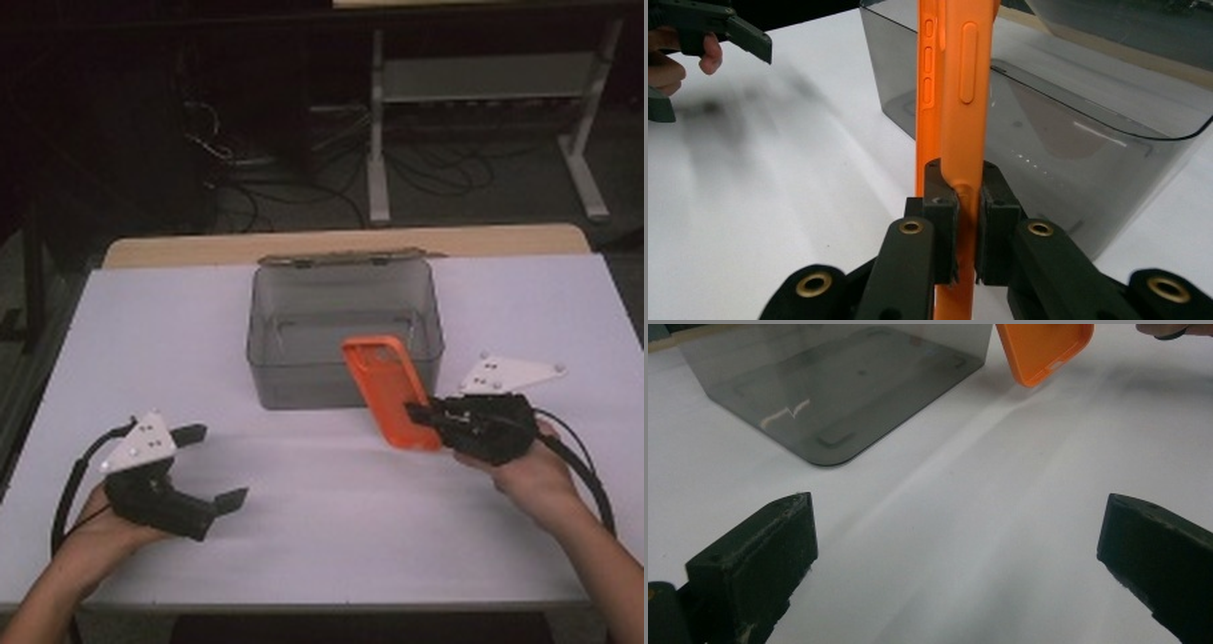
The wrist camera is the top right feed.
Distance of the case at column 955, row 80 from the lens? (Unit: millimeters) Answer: About 75 mm
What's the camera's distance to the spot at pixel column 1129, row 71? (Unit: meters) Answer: About 0.293 m
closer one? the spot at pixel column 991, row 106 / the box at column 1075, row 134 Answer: The box at column 1075, row 134
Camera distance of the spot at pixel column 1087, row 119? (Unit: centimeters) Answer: About 10.9 cm
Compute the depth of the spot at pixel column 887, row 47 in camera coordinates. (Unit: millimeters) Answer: About 208 mm
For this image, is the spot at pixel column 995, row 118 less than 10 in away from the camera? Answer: Yep
